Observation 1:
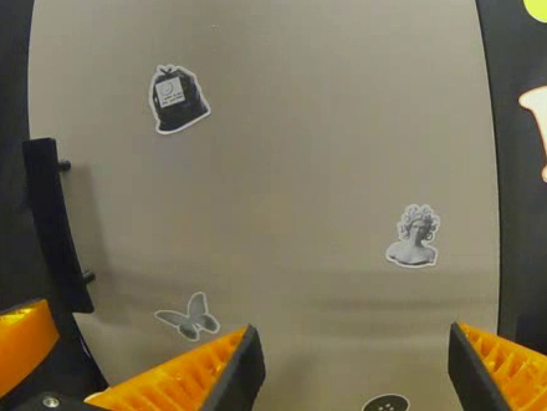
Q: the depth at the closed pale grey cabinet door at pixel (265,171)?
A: Around 0.282 m.
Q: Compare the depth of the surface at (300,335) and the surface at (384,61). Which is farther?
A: The surface at (300,335).
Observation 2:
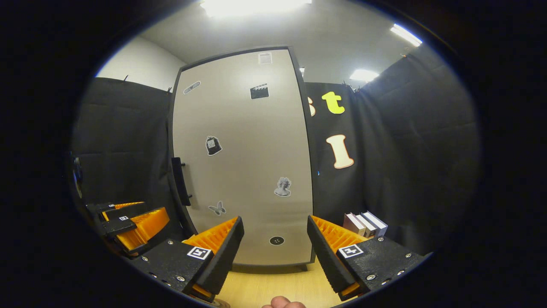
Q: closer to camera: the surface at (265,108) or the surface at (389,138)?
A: The surface at (265,108).
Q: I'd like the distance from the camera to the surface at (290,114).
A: Around 0.295 m.
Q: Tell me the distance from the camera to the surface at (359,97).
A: Around 0.900 m.
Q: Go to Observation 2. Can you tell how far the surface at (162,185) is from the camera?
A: Around 0.594 m.
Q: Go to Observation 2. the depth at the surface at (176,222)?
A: Around 0.599 m.
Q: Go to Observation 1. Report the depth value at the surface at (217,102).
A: Around 0.278 m.
